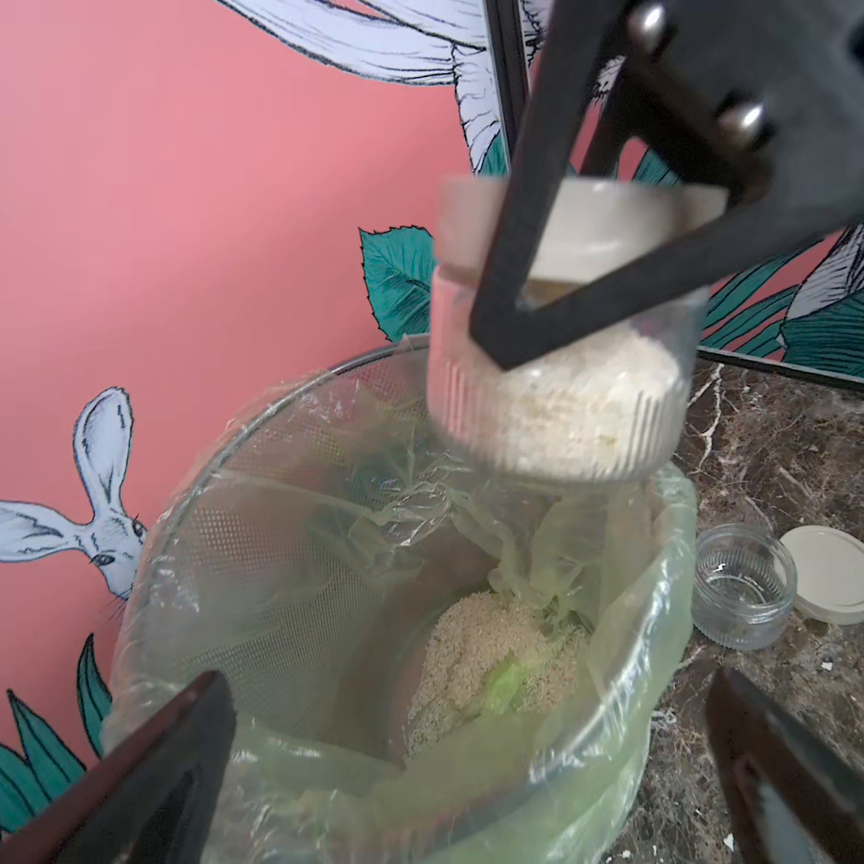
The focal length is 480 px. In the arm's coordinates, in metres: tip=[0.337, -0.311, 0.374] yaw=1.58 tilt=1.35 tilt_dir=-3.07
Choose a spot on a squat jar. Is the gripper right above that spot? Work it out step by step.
Squat jar: at (555, 389)
Going straight down, the gripper lands at: (532, 808)
Offset right in the image ≈ 0.030 m
Offset up in the image ≈ 0.056 m
Image right, in the arm's axes = (cos(yaw), sin(yaw)) = (cos(1.58), sin(1.58)) = (-0.009, 1.000)
Image up, in the arm's axes = (-sin(yaw), cos(yaw)) = (-1.000, -0.009)
Move = offset right * image right + offset up * image up = 0.030 * (-0.009, 1.000) + 0.056 * (-1.000, -0.009) = (-0.056, 0.029) m
New position = tip + move = (0.337, -0.311) + (-0.056, 0.029) = (0.281, -0.282) m
Distance to move = sqrt((-0.056)^2 + 0.029^2) = 0.063 m
Lined up (within 0.02 m)? 0.063 >= 0.02, so no
